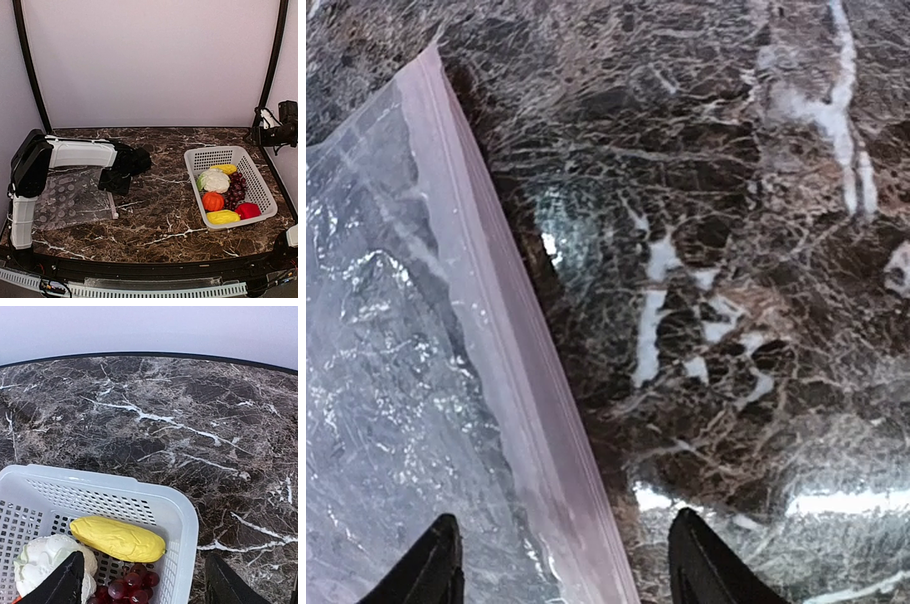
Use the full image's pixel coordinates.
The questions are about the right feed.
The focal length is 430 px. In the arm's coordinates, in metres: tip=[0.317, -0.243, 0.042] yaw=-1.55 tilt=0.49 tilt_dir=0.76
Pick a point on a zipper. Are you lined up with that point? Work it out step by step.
Zipper: at (503, 330)
Going straight down, the gripper lands at: (599, 482)
Offset right in the image ≈ -0.029 m
Offset up in the image ≈ 0.045 m
Image right, in the arm's axes = (cos(yaw), sin(yaw)) = (cos(-1.55), sin(-1.55)) = (0.021, -1.000)
Image up, in the arm's axes = (-sin(yaw), cos(yaw)) = (1.000, 0.021)
Move = offset right × image right + offset up × image up = -0.029 × (0.021, -1.000) + 0.045 × (1.000, 0.021) = (0.044, 0.030) m
New position = tip + move = (0.317, -0.243) + (0.044, 0.030) = (0.361, -0.213) m
Length of the move = √(0.044² + 0.030²) = 0.053 m
Lined up (within 0.02 m)? 0.053 ≥ 0.02, so no
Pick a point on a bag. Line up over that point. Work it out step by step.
Bag: at (316, 428)
Going straight down, the gripper lands at: (599, 482)
Offset right in the image ≈ -0.126 m
Offset up in the image ≈ -0.001 m
Image right, in the arm's axes = (cos(yaw), sin(yaw)) = (cos(-1.55), sin(-1.55)) = (0.021, -1.000)
Image up, in the arm's axes = (-sin(yaw), cos(yaw)) = (1.000, 0.021)
Move = offset right × image right + offset up × image up = -0.126 × (0.021, -1.000) + (-0.001) × (1.000, 0.021) = (-0.004, 0.126) m
New position = tip + move = (0.317, -0.243) + (-0.004, 0.126) = (0.313, -0.117) m
Length of the move = √((-0.004)² + 0.126²) = 0.126 m
Lined up before moving (within 0.02 m)? 0.126 ≥ 0.02, so no
